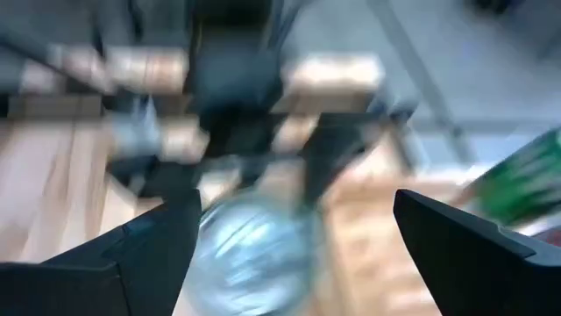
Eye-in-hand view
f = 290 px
1. How far into the scene is pixel 505,94, counting from the camera?
2.18 m
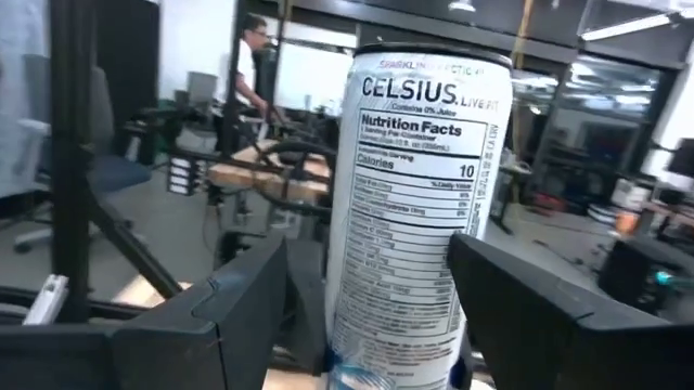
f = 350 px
2. How far into the scene is pixel 243,173, counting from the camera?
1.59 m
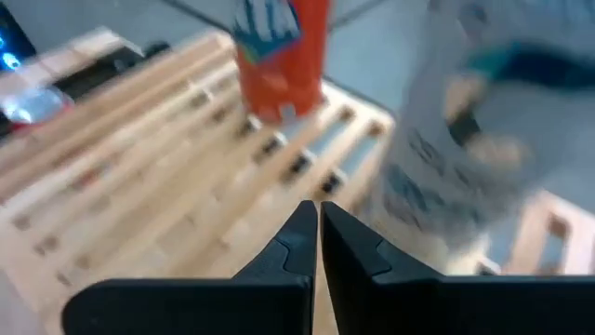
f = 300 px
3. How far into the scene is pixel 122,30, counting from the camera?
2.19 m
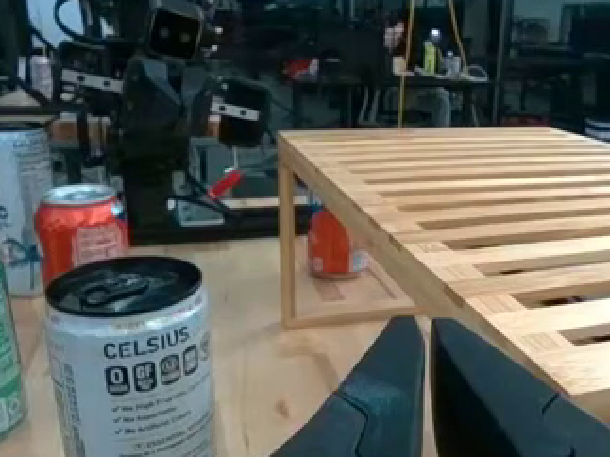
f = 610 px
4. How far into the scene is pixel 199,248, counting from the camera?
0.71 m
